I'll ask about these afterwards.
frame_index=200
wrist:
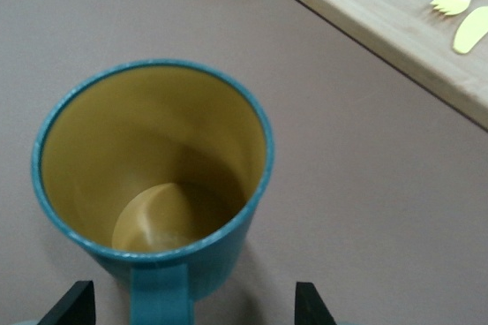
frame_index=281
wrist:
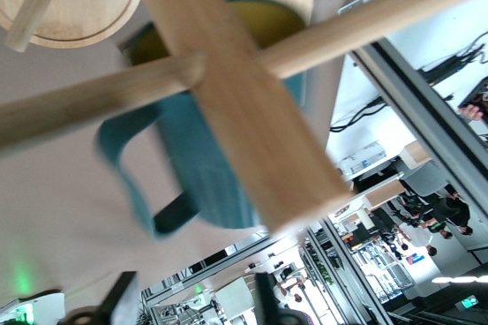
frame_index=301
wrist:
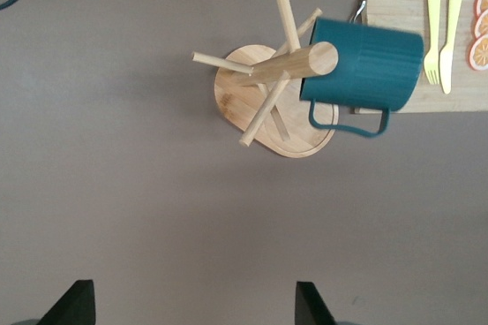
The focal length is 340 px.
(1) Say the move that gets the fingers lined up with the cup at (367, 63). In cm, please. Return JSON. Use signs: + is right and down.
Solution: {"right_cm": 13.7, "down_cm": -14.3}
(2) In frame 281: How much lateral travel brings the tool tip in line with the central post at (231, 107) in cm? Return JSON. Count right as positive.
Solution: {"right_cm": 1.4}
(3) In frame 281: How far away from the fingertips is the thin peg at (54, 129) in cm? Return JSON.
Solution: {"answer_cm": 12.0}
